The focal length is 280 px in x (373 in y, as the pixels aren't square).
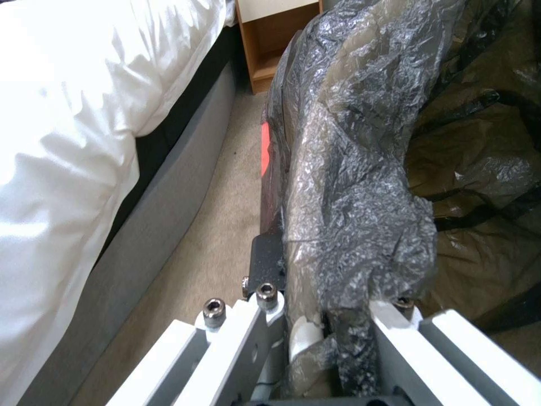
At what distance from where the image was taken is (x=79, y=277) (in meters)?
0.493

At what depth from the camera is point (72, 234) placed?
461 mm

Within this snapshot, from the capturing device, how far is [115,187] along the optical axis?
0.559 meters

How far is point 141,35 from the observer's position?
63.5cm

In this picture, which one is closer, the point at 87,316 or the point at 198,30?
the point at 87,316

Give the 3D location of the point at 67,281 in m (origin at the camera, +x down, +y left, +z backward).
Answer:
(0.094, 0.341, -0.461)

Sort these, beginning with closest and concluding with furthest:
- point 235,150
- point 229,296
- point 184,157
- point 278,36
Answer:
point 229,296, point 184,157, point 235,150, point 278,36

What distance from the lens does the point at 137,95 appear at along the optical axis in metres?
0.611

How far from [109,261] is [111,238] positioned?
3.6 cm

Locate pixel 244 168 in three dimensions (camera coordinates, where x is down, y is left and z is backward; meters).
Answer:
(-0.102, 0.085, -0.973)

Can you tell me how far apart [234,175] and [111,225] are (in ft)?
1.512

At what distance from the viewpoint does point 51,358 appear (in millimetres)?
470

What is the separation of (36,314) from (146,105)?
393mm

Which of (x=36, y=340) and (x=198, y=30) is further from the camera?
(x=198, y=30)

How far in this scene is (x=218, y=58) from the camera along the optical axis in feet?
3.336

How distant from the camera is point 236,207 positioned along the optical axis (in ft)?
2.828

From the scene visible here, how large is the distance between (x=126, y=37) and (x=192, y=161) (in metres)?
0.333
